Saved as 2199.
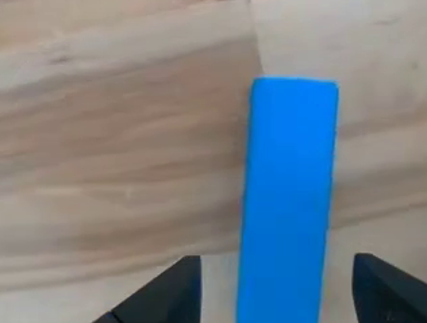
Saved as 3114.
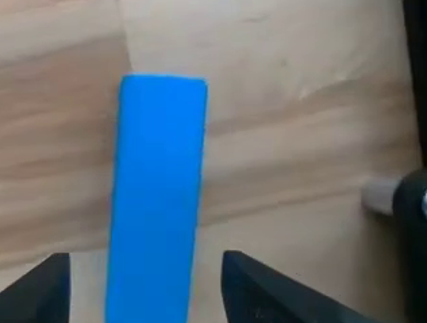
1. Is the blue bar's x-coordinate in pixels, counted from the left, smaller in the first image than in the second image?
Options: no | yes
no
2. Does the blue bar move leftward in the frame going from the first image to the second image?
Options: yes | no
yes
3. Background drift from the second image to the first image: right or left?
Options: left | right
right
